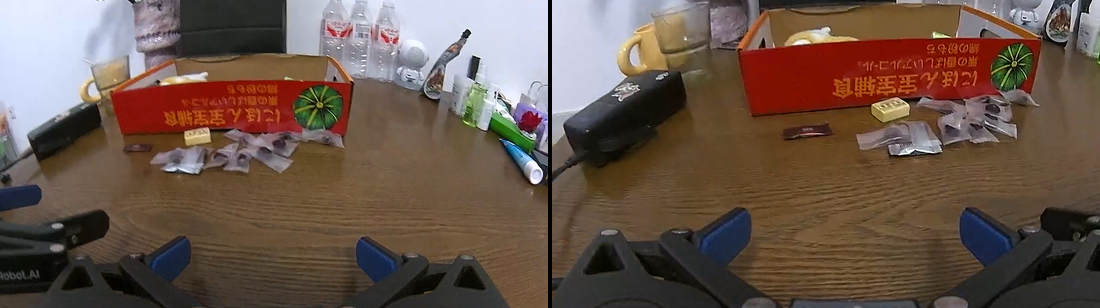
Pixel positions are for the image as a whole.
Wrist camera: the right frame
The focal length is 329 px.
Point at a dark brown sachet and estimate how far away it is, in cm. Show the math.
Location: (807, 132)
Edges: (783, 134), (831, 128)
Size in the image = sqrt((831 - 783)**2 + (134 - 128)**2) = 48 px
Actual size ~ 4.4 cm
Distance = focal length * actual size / size in the image = 329 * 4.4 / 48 = 30.2 cm
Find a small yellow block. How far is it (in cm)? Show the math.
Location: (890, 109)
Edges: (872, 115), (908, 104)
Size in the image = sqrt((908 - 872)**2 + (115 - 104)**2) = 38 px
Actual size ~ 3.7 cm
Distance = focal length * actual size / size in the image = 329 * 3.7 / 38 = 32.0 cm
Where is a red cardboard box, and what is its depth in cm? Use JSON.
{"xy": [889, 77], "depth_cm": 31.8}
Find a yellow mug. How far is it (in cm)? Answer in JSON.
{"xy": [639, 53], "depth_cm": 44.9}
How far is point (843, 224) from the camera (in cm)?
19.7
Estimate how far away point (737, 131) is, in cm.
29.8
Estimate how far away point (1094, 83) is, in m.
0.406
